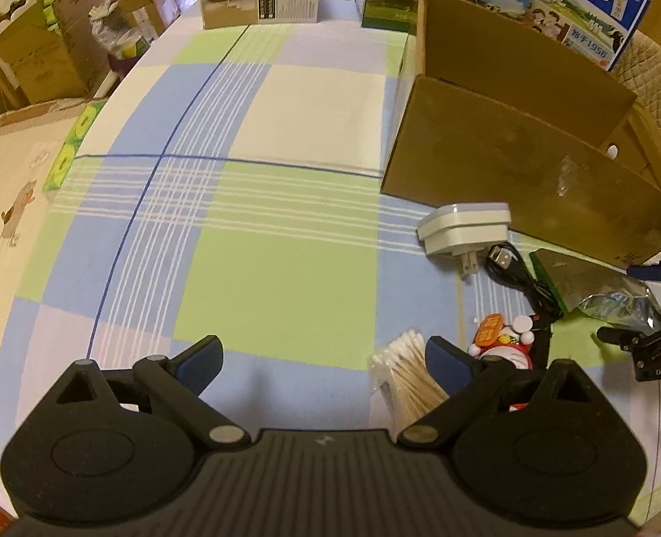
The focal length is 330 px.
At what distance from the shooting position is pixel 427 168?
24.5cm

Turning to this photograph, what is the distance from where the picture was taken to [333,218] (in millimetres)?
275

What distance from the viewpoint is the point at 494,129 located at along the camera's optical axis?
0.189 m

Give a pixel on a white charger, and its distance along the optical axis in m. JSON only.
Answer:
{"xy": [465, 225], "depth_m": 0.217}

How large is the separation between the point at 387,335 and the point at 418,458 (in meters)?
0.186

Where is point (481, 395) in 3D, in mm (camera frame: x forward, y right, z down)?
(75, 39, 33)

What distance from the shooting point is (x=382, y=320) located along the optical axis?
0.793 ft

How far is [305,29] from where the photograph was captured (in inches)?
15.98

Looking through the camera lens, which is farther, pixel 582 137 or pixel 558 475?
pixel 582 137

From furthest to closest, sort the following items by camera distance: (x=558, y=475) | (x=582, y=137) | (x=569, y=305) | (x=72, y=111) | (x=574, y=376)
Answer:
1. (x=72, y=111)
2. (x=582, y=137)
3. (x=569, y=305)
4. (x=574, y=376)
5. (x=558, y=475)

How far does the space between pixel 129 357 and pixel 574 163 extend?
1.189 feet

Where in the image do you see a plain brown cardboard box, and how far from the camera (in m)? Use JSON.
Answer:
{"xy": [525, 185], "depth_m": 0.227}

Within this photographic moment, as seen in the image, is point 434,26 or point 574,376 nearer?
point 574,376

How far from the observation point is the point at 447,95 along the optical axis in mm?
178

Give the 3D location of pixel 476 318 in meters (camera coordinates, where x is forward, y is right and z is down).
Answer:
(0.248, 0.118, 0.041)

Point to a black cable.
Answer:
[517, 275]

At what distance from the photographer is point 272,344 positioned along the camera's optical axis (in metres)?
0.227

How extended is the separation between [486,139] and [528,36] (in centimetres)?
22.6

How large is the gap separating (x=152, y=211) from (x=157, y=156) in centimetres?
7.0

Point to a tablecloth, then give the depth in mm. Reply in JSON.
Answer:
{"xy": [281, 252], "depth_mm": 258}

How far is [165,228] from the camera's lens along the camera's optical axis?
0.845 ft
